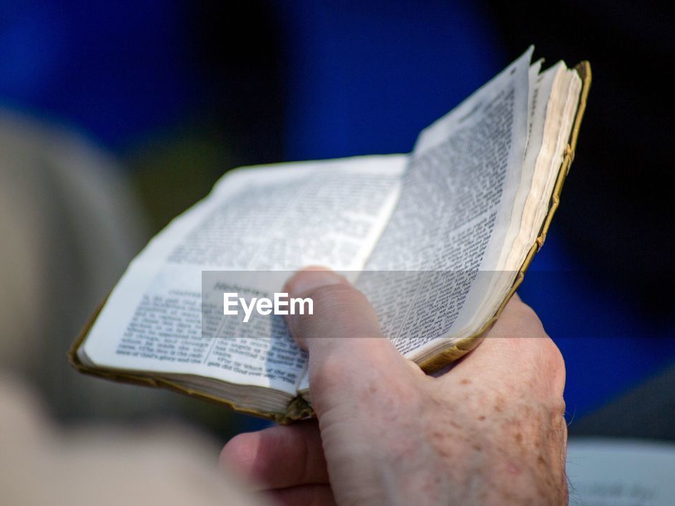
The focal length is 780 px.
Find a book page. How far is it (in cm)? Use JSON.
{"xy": [241, 243], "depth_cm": 26.1}
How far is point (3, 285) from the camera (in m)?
0.301
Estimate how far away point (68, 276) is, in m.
0.323
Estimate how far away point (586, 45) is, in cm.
36.3
